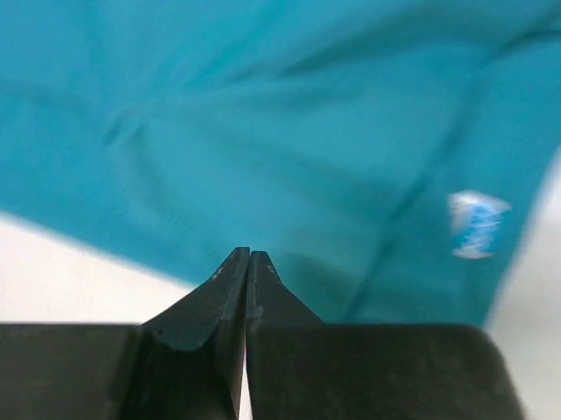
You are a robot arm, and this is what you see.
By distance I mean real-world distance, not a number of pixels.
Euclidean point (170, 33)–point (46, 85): 9.4 centimetres
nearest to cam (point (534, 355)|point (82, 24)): point (534, 355)
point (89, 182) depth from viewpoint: 24.1 centimetres
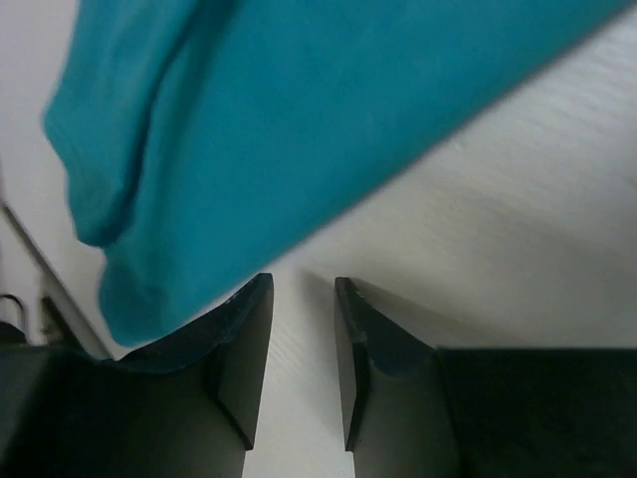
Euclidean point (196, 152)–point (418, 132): 12.3 centimetres
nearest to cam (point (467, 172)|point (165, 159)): point (467, 172)
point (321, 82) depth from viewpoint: 13.7 centimetres
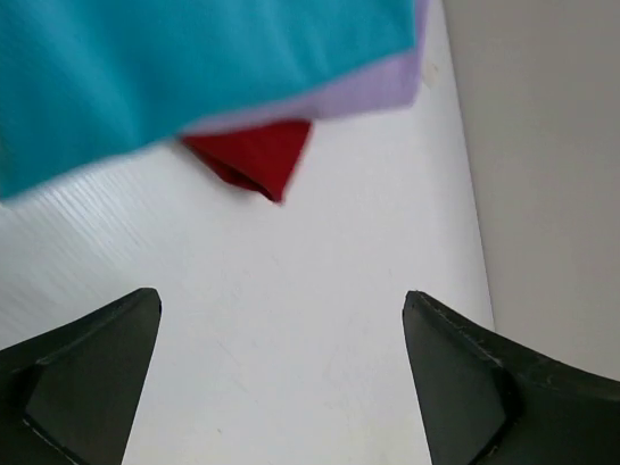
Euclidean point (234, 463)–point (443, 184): 34.0 centimetres
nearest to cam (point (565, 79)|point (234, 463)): point (234, 463)
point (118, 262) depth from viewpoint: 20.2 centimetres
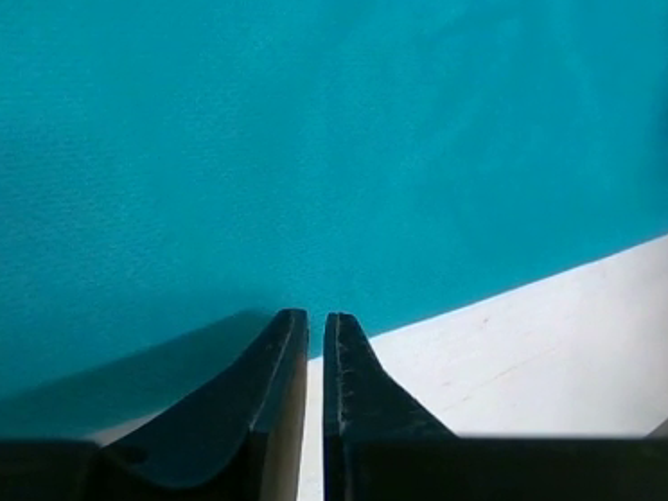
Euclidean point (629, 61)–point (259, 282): 16.9 centimetres
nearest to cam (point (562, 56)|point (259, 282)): point (259, 282)
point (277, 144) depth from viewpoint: 15.0 centimetres
